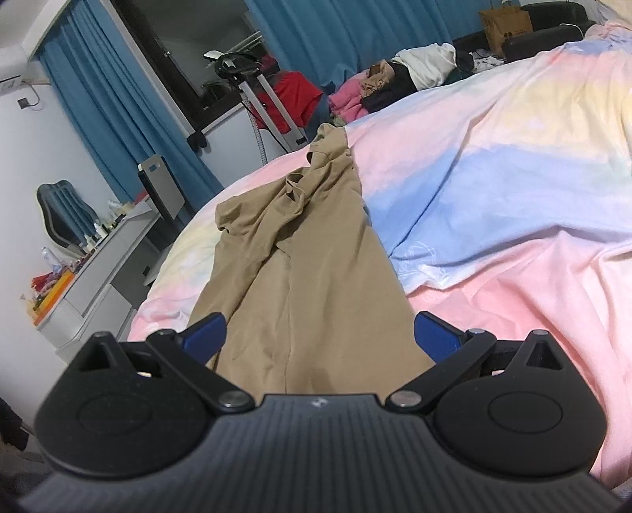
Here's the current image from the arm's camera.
By how much does the camera's distance to the point at x=110, y=61 exceed its distance to the point at x=368, y=146?
Approx. 764 mm

Which is farther away in this picture, the point at x=426, y=209 or the point at x=548, y=303?
The point at x=426, y=209

Which object lies further away from the lens, the point at x=425, y=101 or the point at x=365, y=69?
The point at x=365, y=69

distance camera the point at x=132, y=32
Approx. 1293 mm

Work out how far the point at x=132, y=32 is from the point at x=426, y=209.
Approx. 2291 mm

